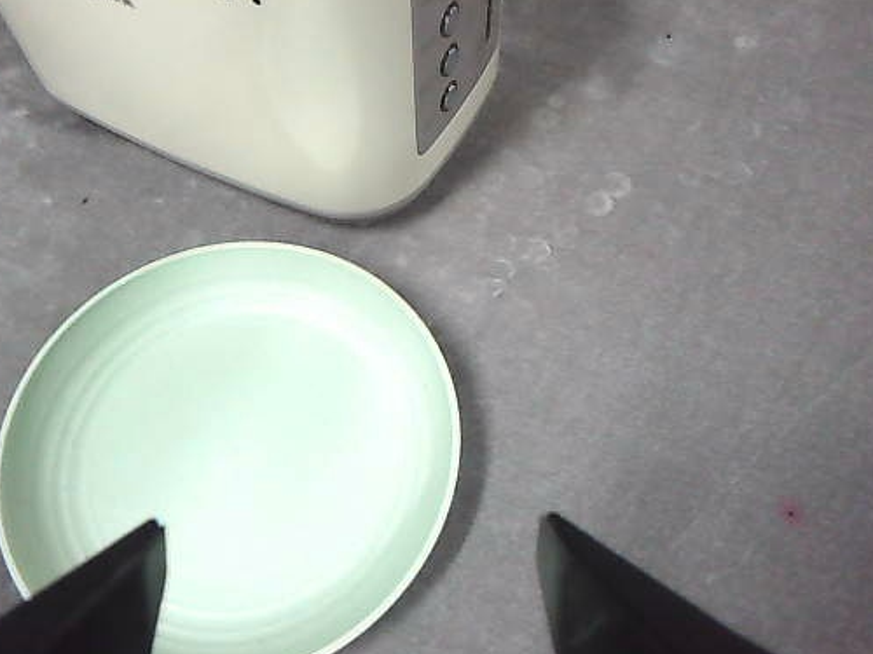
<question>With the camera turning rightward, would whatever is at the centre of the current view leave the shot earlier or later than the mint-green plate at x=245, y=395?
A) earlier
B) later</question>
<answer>B)</answer>
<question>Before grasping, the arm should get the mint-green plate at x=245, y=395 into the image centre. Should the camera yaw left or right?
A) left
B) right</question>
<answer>A)</answer>
